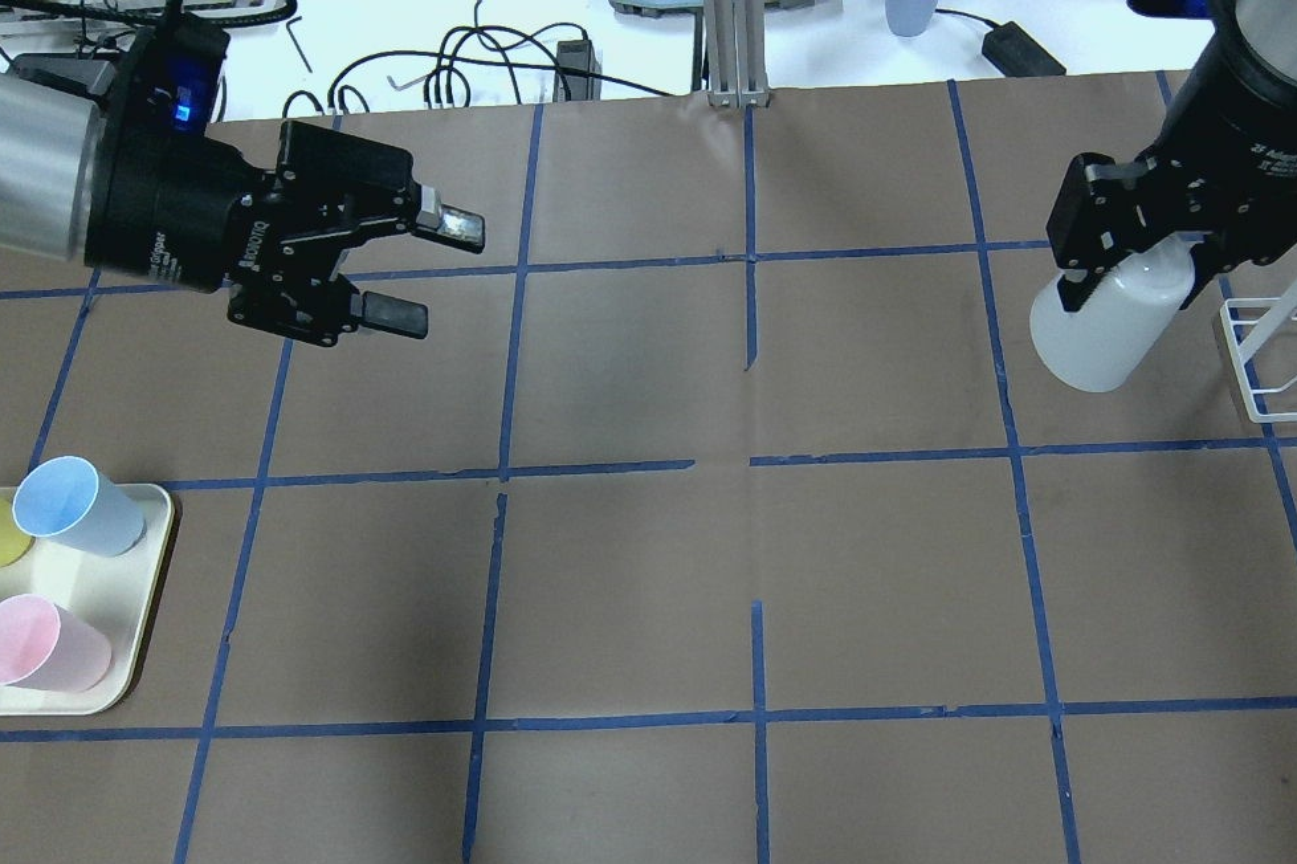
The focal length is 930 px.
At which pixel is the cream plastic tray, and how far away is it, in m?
(118, 590), 0.863 m
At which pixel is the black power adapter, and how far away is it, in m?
(579, 54), 1.218 m
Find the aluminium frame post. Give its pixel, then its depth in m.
(735, 29), 0.968 m
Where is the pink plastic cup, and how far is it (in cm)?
(21, 640), 81.1 cm
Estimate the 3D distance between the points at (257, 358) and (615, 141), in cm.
45.3
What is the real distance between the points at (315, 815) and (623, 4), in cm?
103.9
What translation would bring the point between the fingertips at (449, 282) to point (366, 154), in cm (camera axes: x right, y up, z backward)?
-1.4, 4.4, 8.5
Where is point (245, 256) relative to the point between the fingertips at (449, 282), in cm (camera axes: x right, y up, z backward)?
-8.7, 0.2, 5.7
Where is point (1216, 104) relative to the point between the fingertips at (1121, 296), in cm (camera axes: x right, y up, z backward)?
-2.3, 5.3, 15.3
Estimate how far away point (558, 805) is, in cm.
76.7
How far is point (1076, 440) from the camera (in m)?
0.872
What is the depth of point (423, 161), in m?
1.057
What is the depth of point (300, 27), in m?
1.288
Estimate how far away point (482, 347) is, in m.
0.952
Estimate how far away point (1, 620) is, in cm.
79.4
